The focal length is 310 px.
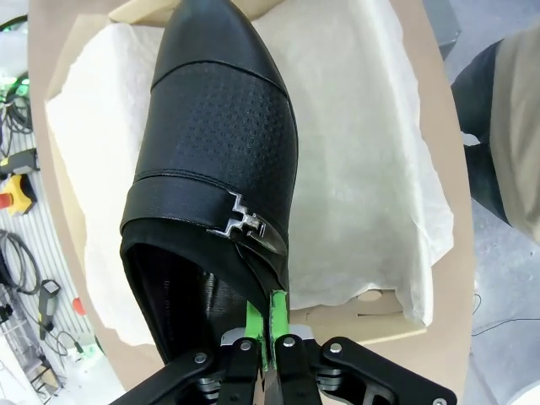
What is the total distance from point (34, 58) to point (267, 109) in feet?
1.706

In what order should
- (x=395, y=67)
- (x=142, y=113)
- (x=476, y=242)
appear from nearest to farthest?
(x=395, y=67), (x=142, y=113), (x=476, y=242)

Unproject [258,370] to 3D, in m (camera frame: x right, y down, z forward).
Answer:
(-0.003, 0.052, 0.089)

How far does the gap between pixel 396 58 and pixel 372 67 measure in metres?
0.019

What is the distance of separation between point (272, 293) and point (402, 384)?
0.068 m

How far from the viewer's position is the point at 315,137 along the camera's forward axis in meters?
0.322

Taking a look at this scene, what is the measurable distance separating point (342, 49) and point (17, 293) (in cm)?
104.7

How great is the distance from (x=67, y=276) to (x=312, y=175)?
641 millimetres

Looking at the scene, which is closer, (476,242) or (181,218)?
(181,218)

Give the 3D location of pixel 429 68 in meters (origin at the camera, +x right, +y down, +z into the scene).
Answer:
(0.176, -0.154, 0.282)

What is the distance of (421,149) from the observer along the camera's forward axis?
30.1cm

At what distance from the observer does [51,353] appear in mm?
720

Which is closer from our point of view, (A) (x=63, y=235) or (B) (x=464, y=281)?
(B) (x=464, y=281)

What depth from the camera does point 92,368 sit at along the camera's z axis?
22.32 inches

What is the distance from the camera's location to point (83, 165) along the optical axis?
371mm

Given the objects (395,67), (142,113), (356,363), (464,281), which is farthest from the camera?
(464,281)

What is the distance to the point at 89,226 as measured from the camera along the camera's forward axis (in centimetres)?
38.1

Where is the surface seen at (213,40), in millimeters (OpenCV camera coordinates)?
(-29, -89, 145)

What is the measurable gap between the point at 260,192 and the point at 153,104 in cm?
7.6

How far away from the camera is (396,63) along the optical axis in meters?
0.189

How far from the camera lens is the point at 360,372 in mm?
84

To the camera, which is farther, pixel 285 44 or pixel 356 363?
pixel 285 44

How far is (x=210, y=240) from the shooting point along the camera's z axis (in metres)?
0.118
